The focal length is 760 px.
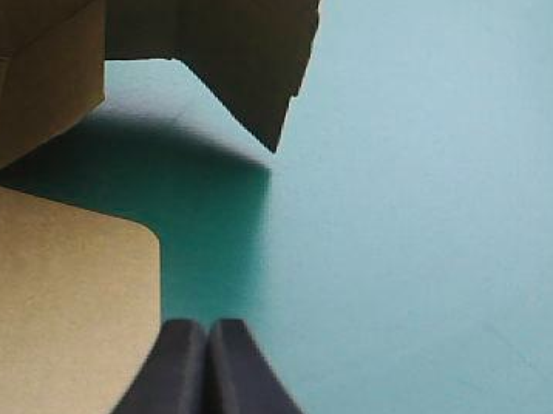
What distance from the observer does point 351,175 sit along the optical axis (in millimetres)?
431

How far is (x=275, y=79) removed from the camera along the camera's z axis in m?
0.365

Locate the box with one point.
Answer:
(247, 47)

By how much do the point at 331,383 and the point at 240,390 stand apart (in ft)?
0.770

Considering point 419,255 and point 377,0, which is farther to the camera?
point 377,0

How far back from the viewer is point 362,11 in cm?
58.0

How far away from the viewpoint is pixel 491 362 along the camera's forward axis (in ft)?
1.149

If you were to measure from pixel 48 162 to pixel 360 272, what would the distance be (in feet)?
0.556

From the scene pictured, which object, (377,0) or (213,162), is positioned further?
(377,0)

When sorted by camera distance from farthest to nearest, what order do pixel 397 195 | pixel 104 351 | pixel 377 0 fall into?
1. pixel 377 0
2. pixel 397 195
3. pixel 104 351

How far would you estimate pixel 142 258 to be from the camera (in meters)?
0.343

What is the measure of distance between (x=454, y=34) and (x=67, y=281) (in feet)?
1.228

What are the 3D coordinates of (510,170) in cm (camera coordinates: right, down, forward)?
(13.5, -2.2, 46.3)

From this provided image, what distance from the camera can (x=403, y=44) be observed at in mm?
556

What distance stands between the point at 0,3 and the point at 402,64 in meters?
0.276

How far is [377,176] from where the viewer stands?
434 millimetres

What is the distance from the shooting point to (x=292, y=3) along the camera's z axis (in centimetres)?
32.1

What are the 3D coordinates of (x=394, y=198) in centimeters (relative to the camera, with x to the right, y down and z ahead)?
(6.3, -0.5, 42.3)
